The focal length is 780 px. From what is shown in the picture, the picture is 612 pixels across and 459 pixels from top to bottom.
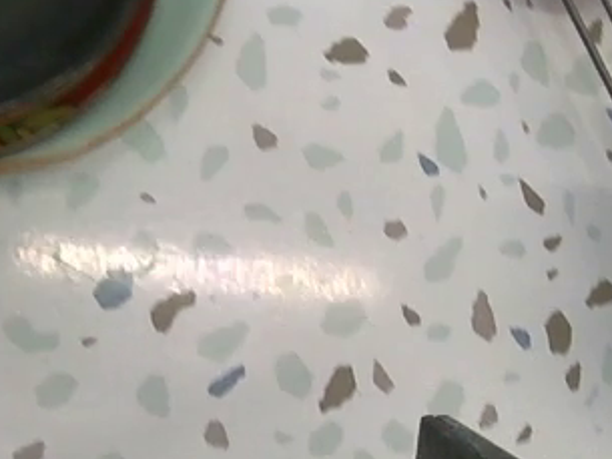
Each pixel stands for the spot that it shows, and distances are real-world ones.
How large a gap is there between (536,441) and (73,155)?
228 millimetres

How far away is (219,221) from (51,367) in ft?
0.265

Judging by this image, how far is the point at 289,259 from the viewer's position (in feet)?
0.987

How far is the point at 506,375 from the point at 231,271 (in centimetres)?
13.1

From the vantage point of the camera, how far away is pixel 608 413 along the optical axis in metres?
0.358

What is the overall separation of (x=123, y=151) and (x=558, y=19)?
0.212 metres

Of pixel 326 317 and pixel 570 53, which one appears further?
pixel 570 53

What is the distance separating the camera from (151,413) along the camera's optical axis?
0.271m

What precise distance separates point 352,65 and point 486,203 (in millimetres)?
82

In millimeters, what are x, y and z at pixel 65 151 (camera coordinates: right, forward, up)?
(-77, 246, 25)

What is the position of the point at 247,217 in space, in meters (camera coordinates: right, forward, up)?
(-0.022, 0.296, 0.004)

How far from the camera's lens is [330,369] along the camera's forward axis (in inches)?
11.90

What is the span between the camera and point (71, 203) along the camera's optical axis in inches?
10.58

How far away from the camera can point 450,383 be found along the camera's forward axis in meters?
0.325

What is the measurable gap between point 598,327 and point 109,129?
0.236 metres

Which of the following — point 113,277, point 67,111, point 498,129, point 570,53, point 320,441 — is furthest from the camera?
point 570,53

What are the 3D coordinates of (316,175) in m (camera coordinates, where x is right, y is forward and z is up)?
(0.003, 0.310, 0.021)

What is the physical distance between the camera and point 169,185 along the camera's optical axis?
0.284 metres

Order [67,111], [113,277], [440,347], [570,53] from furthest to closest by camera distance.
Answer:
[570,53]
[440,347]
[113,277]
[67,111]

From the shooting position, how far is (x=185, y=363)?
278 mm

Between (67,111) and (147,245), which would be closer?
(67,111)

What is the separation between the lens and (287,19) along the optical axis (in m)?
0.313

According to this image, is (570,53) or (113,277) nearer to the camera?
(113,277)
